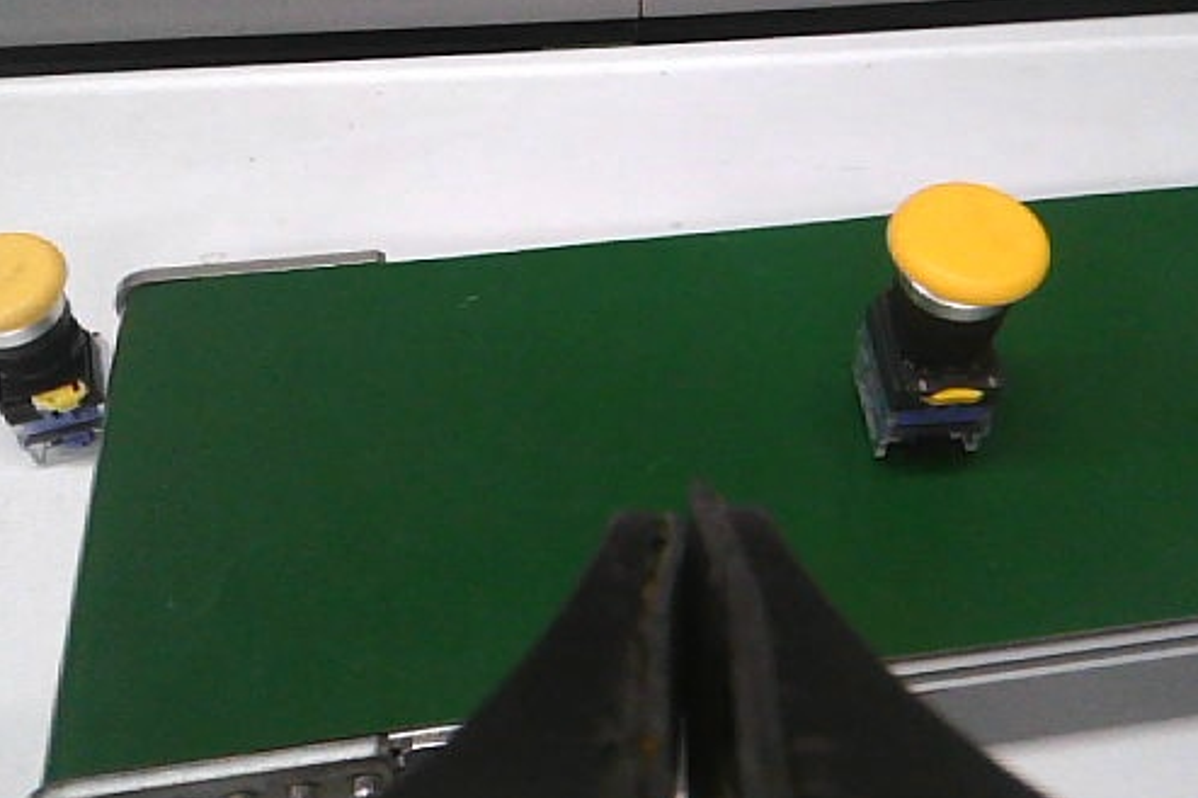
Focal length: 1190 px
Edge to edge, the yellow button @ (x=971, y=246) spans 1.5 inches.
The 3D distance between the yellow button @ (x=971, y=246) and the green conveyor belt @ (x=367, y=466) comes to 6.7 inches.
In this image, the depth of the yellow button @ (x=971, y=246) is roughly 11.4 inches.
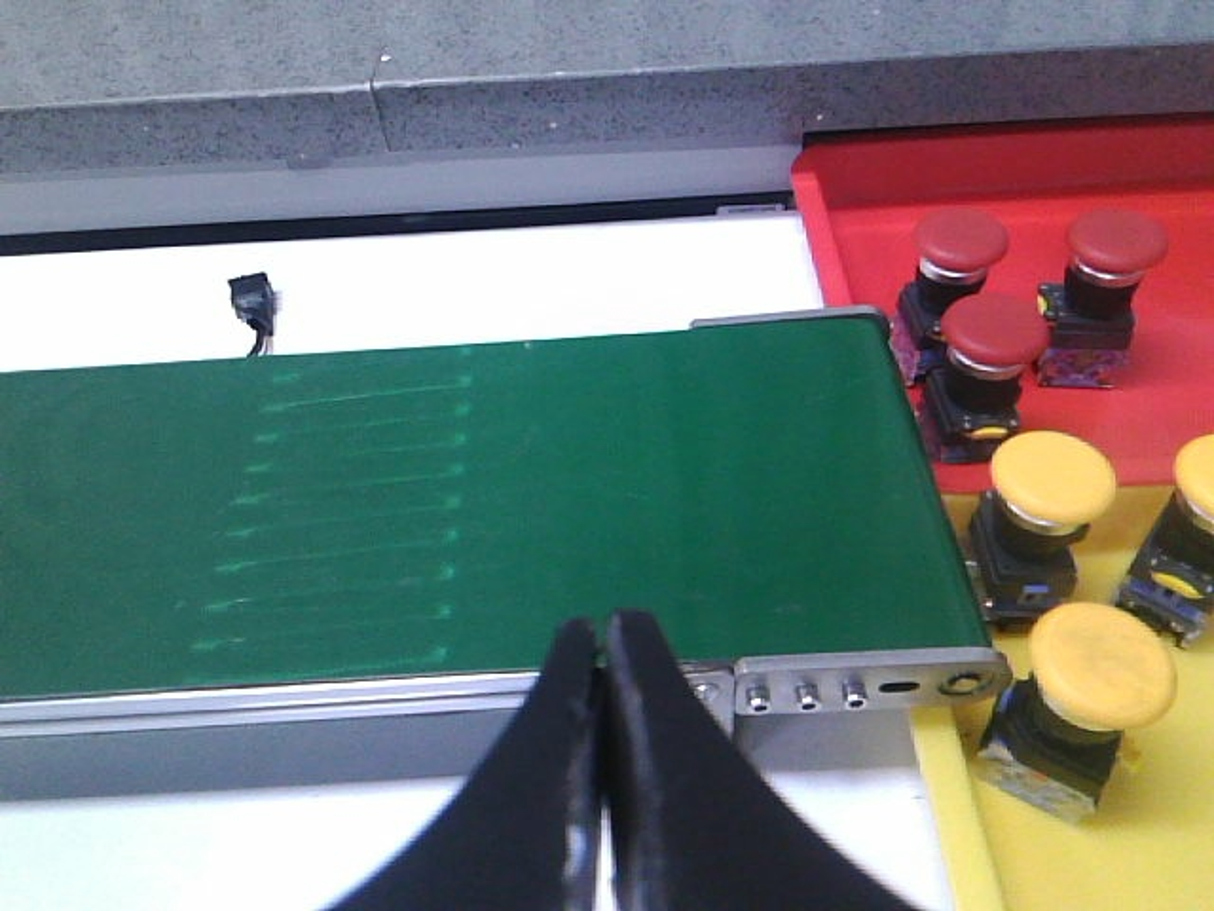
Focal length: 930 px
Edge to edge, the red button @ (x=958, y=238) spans 1.4 inches.
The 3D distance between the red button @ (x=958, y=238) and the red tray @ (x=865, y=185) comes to 5.6 inches.
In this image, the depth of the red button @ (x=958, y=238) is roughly 15.5 inches.
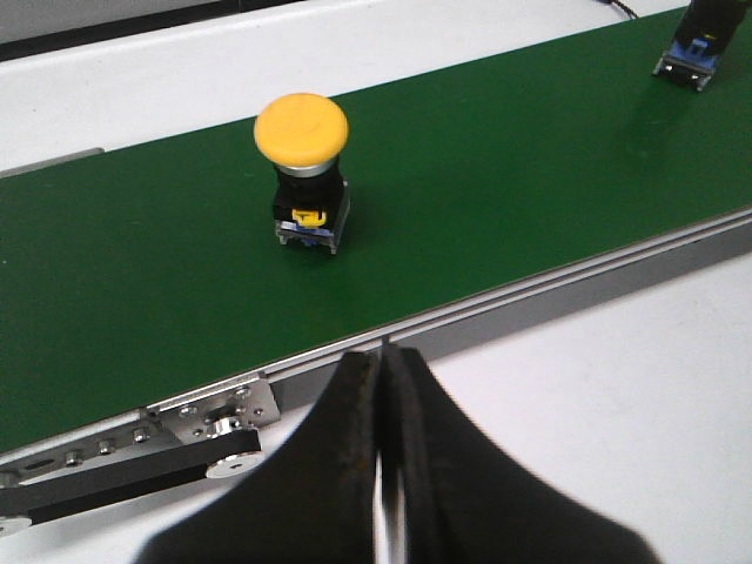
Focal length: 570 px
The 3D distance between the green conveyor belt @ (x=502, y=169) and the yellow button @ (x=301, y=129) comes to 5.4 inches.
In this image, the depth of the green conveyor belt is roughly 12.6 inches.
